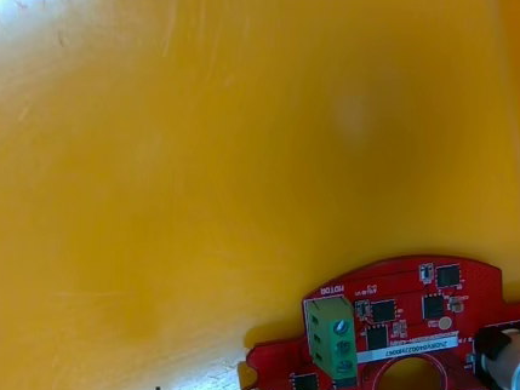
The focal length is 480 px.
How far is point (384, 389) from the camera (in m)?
0.135
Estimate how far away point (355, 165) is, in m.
0.115
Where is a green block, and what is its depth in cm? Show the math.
Pixel: (331, 330)
Edges: (328, 298), (336, 379)
Size in the image = √((336 - 328)² + (379 - 298)²) = 81 px
True size ≈ 2.0 cm
Distance from the camera = focal length · true size / size in the image = 480 · 2.0 / 81 = 11.9 cm
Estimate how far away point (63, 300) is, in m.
0.118
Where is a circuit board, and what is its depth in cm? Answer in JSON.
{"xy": [438, 311], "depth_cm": 12.8}
